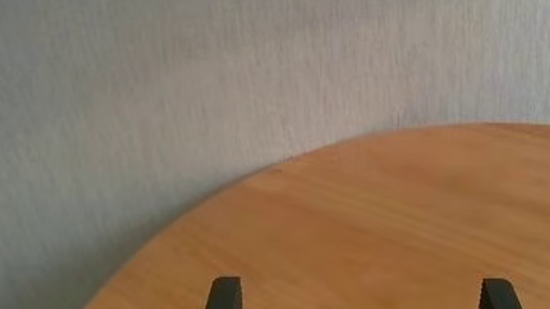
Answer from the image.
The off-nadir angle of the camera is 59 degrees.
